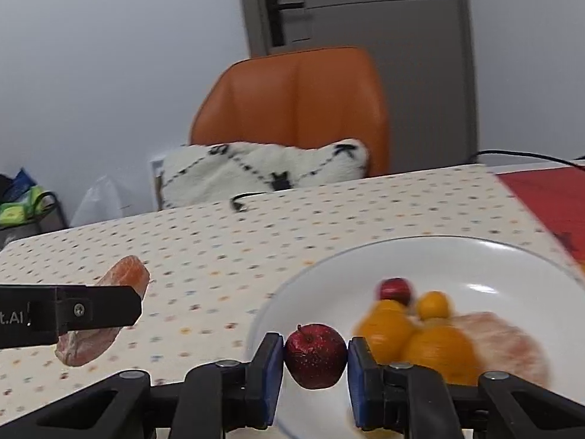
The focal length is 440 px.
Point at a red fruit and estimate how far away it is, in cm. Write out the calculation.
Position in the image: (317, 354)
Edges: (315, 324), (315, 388)
Apparent size = 388 − 324 = 64 px
True size ≈ 1.9 cm
Depth = focal length × true size ÷ apparent size = 440 × 1.9 ÷ 64 = 13.1 cm
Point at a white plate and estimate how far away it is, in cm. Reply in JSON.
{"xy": [531, 292], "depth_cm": 26.3}
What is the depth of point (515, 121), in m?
1.38
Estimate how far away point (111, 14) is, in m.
1.47
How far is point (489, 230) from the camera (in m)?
0.40
